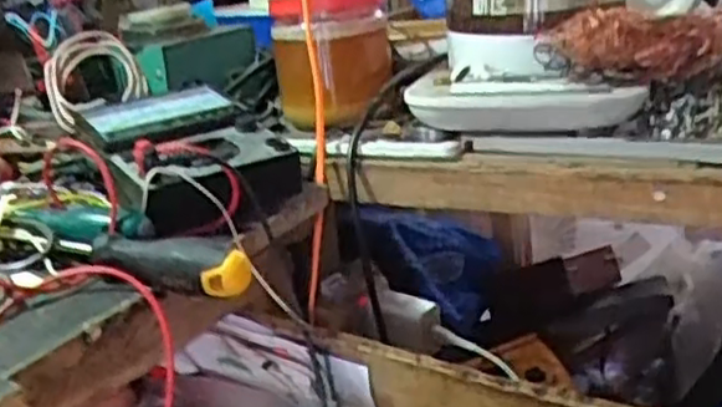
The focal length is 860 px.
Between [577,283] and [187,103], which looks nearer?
[187,103]

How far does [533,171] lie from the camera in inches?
22.08

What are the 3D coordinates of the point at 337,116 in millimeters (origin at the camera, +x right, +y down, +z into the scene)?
(-18, -67, 667)

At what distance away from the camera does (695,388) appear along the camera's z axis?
875 mm

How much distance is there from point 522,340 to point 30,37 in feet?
1.83

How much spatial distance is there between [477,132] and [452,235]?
0.40 meters

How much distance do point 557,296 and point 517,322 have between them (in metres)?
0.06

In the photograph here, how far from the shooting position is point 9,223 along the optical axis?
510 millimetres

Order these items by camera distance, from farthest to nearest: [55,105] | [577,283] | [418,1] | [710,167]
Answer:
[577,283]
[418,1]
[55,105]
[710,167]

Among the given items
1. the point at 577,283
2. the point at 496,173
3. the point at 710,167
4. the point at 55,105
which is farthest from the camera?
the point at 577,283

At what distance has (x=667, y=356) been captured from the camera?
35.69 inches

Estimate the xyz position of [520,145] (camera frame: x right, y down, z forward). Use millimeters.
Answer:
(106, -39, 579)

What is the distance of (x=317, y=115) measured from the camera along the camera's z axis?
0.64 m

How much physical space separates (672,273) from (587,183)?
1.648 feet

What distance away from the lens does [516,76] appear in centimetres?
61.1

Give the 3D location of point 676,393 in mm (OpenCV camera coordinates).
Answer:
(321, 194, 891)

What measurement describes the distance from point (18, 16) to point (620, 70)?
1.580ft

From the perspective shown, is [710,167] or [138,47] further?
[138,47]

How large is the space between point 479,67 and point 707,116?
0.515 ft

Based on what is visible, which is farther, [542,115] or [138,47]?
[138,47]

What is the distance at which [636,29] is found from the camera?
1.880ft

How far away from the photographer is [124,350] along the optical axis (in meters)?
0.49

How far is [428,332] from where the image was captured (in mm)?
660
